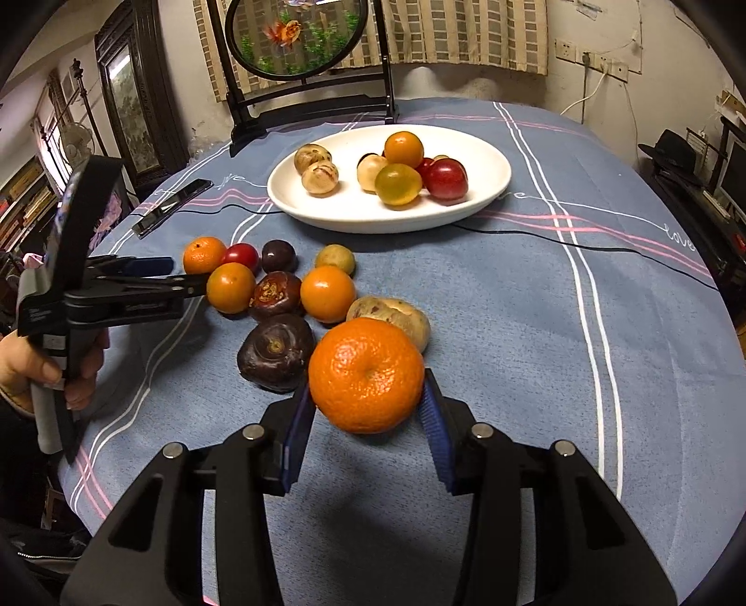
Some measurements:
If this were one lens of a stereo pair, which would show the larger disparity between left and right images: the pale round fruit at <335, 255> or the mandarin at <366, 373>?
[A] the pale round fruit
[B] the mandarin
[B]
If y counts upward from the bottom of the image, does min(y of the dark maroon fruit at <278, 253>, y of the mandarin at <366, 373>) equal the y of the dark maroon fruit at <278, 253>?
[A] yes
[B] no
[B]
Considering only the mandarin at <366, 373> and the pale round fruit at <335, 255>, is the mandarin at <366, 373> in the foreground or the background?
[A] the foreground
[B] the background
[A]
